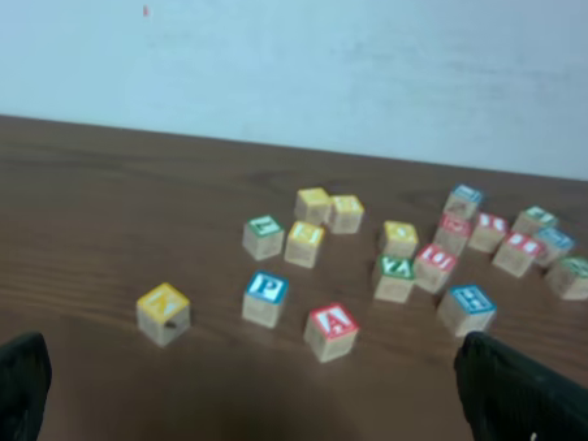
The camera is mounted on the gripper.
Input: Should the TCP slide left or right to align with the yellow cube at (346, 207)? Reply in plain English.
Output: With respect to the fingers, the yellow cube at (346, 207) is located on the right.
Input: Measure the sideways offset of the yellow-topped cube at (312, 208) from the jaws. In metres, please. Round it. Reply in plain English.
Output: The lateral move that lines the hand up with the yellow-topped cube at (312, 208) is 0.07m right.
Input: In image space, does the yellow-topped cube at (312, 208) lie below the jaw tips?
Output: No.
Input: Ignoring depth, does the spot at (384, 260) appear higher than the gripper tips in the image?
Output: Yes.
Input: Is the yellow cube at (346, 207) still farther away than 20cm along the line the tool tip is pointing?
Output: yes
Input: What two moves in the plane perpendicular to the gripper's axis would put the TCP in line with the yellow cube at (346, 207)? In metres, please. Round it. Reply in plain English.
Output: To center the yellow cube at (346, 207) on the tool axis, the gripper moves 0.10m right and 0.13m down.
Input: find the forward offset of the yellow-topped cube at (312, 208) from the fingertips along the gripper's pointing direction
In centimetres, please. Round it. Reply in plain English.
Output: Looking down the gripper's axis, the fingertips are behind the yellow-topped cube at (312, 208) by 34cm.
